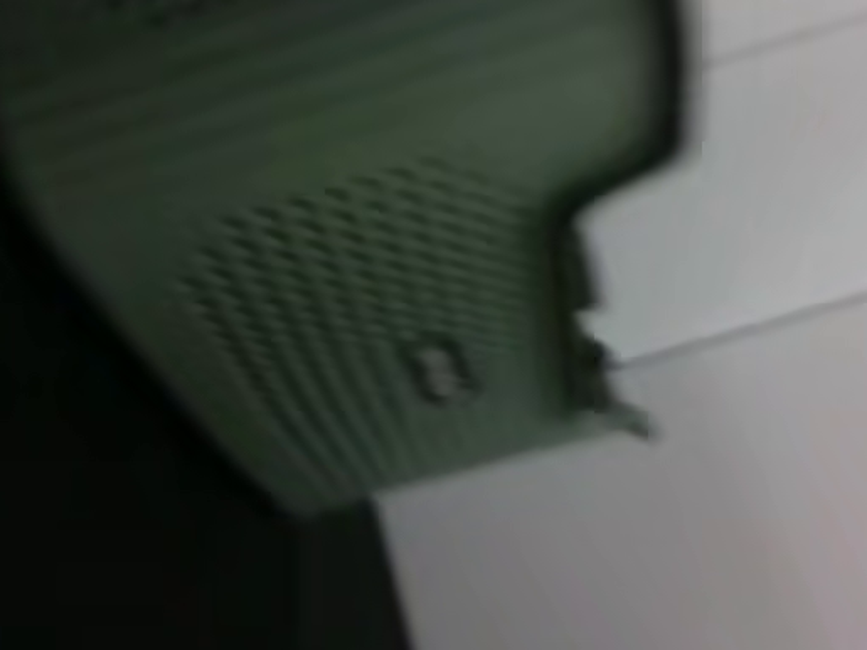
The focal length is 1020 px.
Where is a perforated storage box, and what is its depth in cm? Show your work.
Position in the image: (330, 260)
Endpoints: (9, 192), (606, 192)
Size in pixels = 606 - 9 = 597 px
Real size ≈ 17.4 cm
Depth = focal length · real size / size in pixels = 1020 · 17.4 / 597 = 29.7 cm
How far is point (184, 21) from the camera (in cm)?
27.4
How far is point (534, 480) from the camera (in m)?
0.976
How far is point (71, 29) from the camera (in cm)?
28.0
